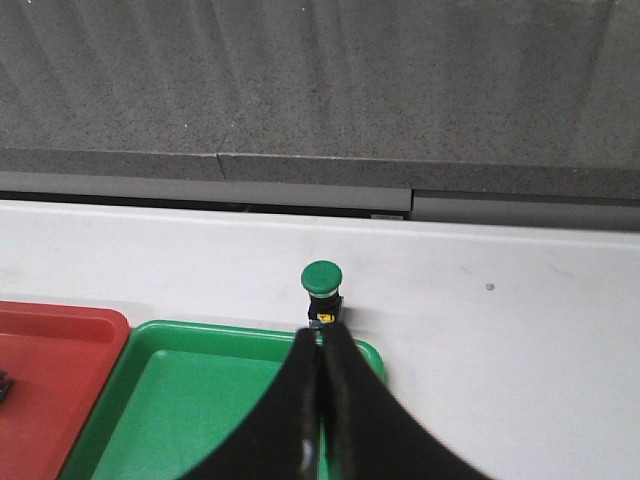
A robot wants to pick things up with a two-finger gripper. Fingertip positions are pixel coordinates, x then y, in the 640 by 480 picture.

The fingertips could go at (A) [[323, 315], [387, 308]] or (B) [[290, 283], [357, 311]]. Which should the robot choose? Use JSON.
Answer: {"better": "B", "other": "finger_hits_object"}

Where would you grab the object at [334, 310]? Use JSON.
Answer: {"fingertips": [[293, 300], [354, 292]]}

